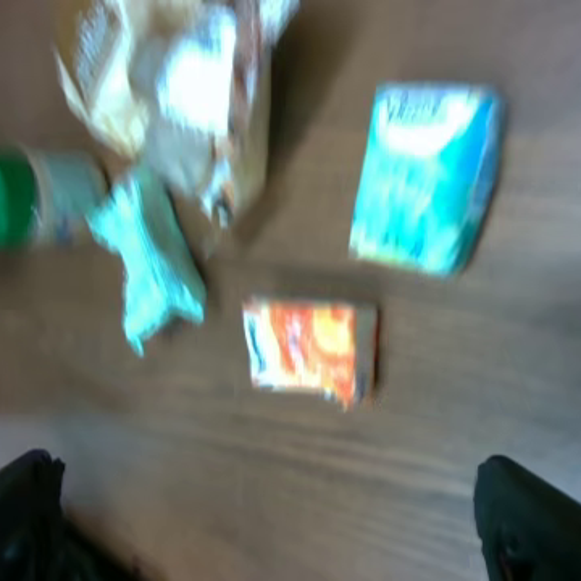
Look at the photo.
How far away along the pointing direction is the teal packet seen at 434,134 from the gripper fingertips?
14.9 centimetres.
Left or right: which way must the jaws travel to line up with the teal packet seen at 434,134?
Right.
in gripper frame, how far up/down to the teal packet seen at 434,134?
Up by 4.0 centimetres.
